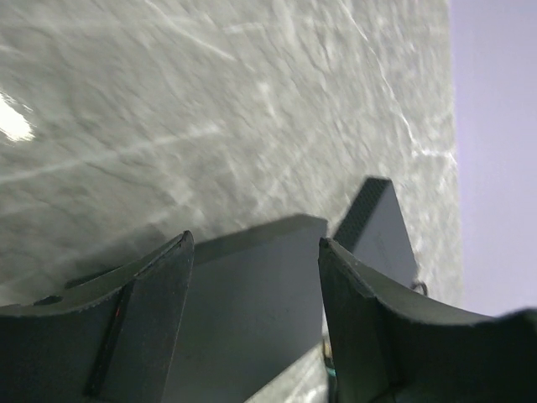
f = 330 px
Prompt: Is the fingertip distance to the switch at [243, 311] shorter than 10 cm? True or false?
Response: true

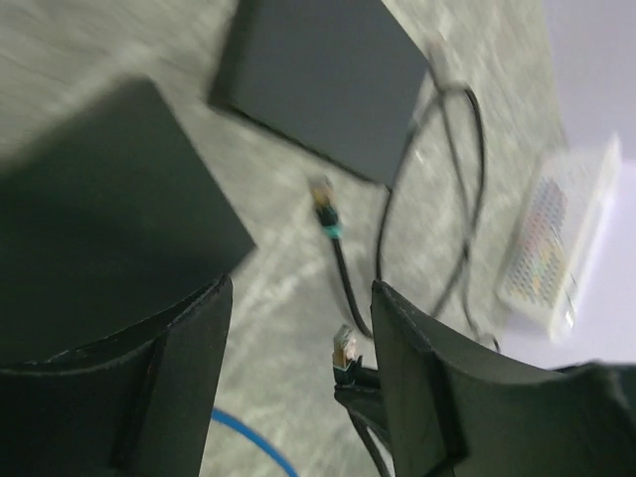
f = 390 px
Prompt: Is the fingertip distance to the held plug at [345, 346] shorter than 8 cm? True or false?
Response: true

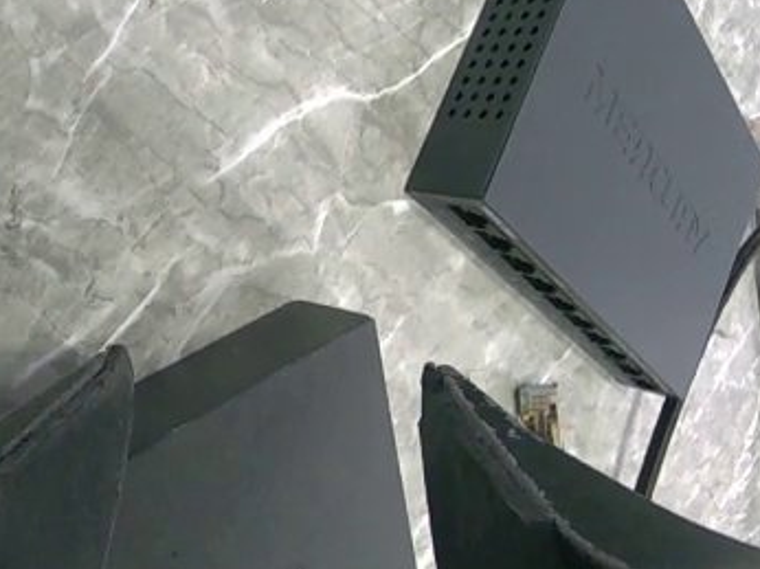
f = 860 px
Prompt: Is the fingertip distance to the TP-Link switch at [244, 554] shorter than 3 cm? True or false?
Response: false

